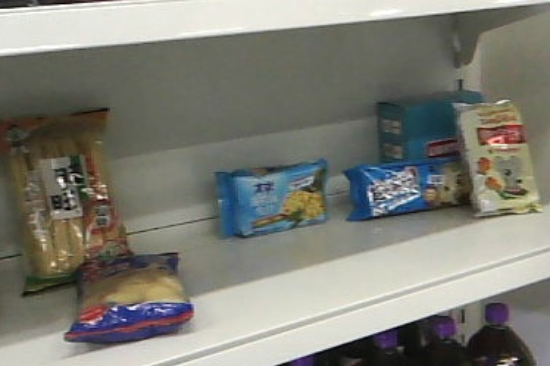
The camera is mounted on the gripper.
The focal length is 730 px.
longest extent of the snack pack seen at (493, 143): 153 mm
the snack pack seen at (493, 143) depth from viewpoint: 963 mm
